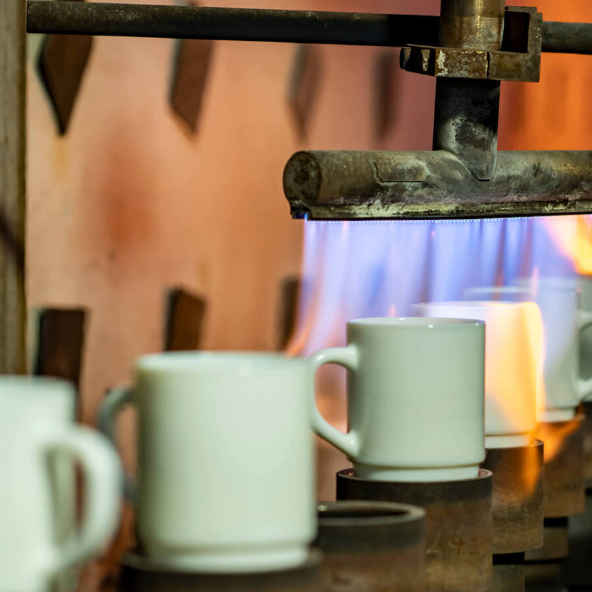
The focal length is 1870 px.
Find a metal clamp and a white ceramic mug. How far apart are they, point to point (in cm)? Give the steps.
Metal clamp: at (486, 61), depth ≈ 100.4 cm
White ceramic mug: at (221, 458), depth ≈ 84.3 cm
Difference across the image ≈ 23.0 cm
Depth difference = 100.4 - 84.3 = 16.1 cm
Total distance = √(difference across the image² + depth difference²) = √(23.0² + 16.1²) = 28.1 cm
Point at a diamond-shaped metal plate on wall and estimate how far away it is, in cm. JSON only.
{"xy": [65, 55], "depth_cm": 137.8}
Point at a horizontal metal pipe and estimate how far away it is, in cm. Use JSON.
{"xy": [425, 30], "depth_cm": 109.9}
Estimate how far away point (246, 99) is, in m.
1.74
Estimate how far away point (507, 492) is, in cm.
105.7
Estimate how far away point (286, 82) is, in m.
1.83
